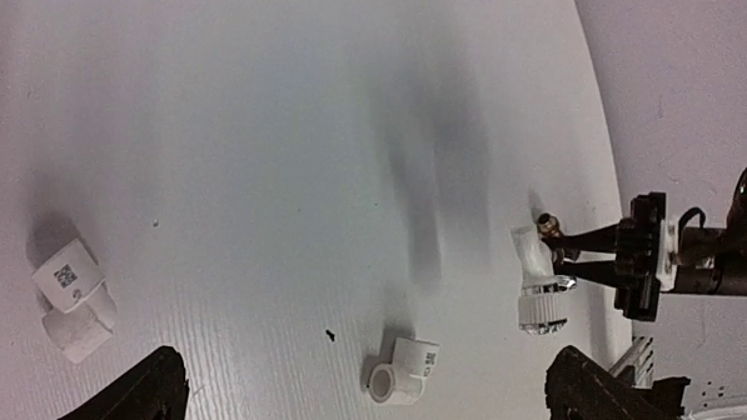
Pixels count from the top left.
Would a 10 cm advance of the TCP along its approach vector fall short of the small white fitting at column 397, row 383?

Yes

